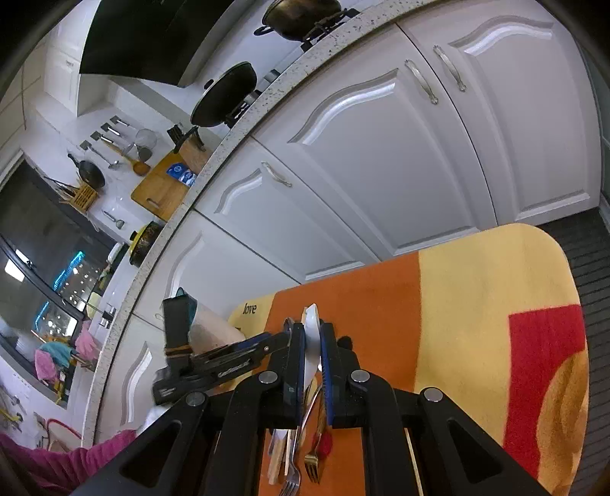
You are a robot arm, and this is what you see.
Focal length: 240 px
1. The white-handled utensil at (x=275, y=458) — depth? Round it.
8 inches
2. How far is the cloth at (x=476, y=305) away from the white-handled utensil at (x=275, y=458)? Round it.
10 inches
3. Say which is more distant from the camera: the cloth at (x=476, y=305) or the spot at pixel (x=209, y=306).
The spot at pixel (x=209, y=306)
